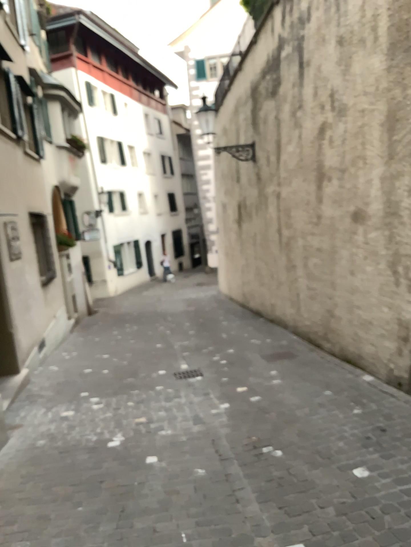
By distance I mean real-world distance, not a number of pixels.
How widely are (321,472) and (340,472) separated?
0.12m

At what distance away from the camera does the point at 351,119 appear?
453 cm

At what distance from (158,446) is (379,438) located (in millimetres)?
1687

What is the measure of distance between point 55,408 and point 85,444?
1.21m

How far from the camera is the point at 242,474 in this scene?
10.2 ft

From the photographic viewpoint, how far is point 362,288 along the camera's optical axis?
467 centimetres

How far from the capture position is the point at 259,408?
4.35m

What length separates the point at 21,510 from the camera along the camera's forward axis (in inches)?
114

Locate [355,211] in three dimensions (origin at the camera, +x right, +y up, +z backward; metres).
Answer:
(1.48, 0.60, -4.62)

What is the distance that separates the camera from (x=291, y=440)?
3531mm

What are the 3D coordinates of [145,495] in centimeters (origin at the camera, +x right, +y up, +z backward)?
(-39, -143, -296)

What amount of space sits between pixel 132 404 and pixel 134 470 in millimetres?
1623

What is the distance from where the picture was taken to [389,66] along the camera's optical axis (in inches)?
157

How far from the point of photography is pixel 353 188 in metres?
4.61

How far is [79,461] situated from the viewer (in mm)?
3562

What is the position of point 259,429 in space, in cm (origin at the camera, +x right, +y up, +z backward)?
(44, -131, -385)
